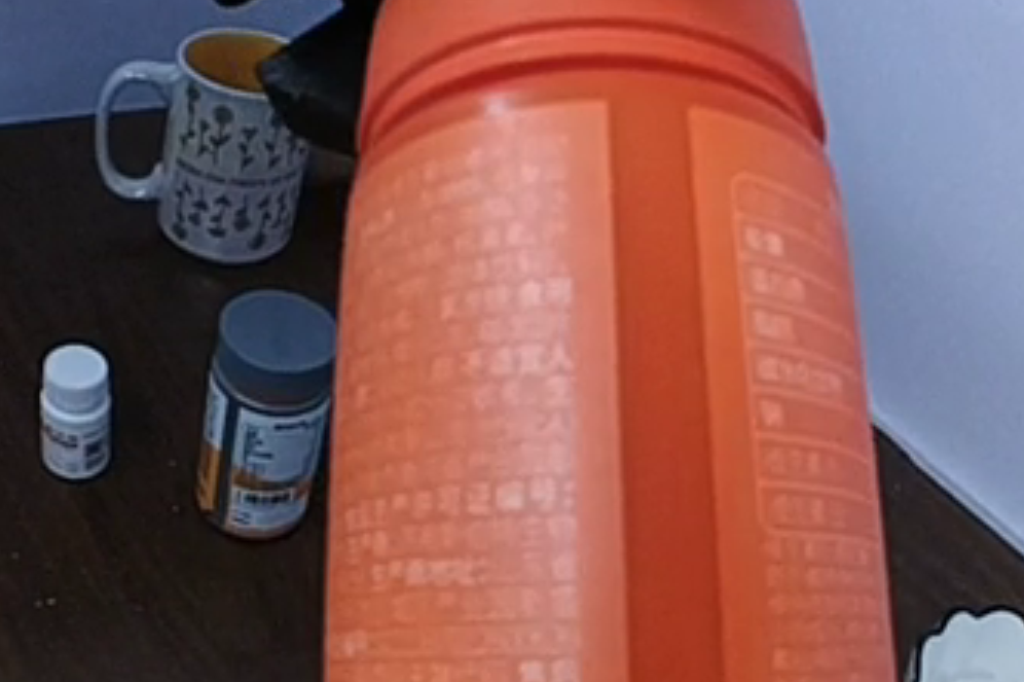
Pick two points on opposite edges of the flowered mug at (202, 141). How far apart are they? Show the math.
Physical size ≈ 13.4 cm
Opposite edges: (202, 32), (202, 257)
Size in the image = 257 - 32 = 225 px
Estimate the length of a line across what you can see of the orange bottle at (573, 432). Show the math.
Physical size ≈ 4.5 cm
Opposite edges: (334, 432), (868, 432)
Size in the image = 868 - 334 = 534 px
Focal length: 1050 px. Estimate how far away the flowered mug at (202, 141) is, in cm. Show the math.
Depth = focal length · physical size / size in the image = 1050 · 13.4 / 225 = 62.5 cm
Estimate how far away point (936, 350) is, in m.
0.678
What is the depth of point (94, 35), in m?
0.730
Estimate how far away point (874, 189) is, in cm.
69.9
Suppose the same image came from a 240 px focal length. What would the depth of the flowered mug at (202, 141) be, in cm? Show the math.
Depth = focal length · physical size / size in the image = 240 · 13.4 / 225 = 14.3 cm
